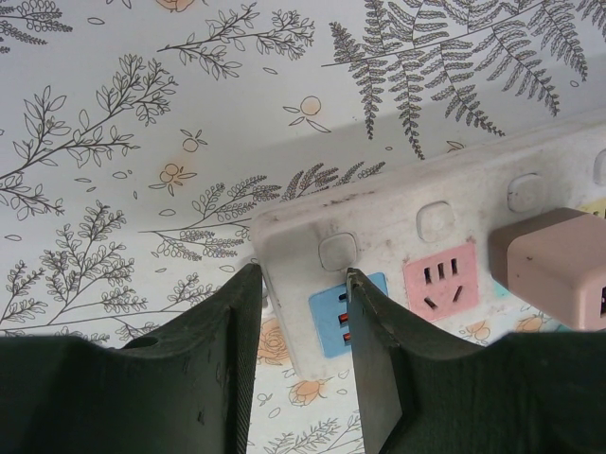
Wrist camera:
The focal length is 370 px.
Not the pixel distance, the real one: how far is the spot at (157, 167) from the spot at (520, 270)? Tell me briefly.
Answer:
Between the spot at (157, 167) and the spot at (520, 270), the distance is 5.9 in.
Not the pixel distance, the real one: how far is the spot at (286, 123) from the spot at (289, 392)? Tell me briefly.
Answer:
Between the spot at (286, 123) and the spot at (289, 392), the distance is 5.6 in.
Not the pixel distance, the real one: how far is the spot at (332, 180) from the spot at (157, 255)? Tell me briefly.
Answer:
Between the spot at (332, 180) and the spot at (157, 255), the distance is 3.4 in.
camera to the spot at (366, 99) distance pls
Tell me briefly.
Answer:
The range from the camera to the spot at (366, 99) is 6.3 in.
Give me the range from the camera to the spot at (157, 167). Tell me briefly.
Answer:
The spot at (157, 167) lies at roughly 6.0 in from the camera.
